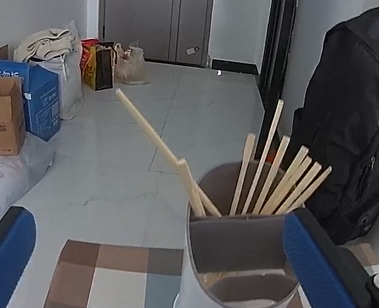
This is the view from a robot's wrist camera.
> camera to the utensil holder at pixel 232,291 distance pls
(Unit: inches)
Looks like 10.9 in.
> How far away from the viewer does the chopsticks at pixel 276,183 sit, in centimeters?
It's 31.3 cm away.
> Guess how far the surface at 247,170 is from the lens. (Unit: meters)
Around 0.312 m.
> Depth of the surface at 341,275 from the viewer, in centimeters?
Roughly 7.6 cm from the viewpoint.
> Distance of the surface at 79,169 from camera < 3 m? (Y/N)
Y.
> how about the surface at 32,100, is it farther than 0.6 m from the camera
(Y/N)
Y.
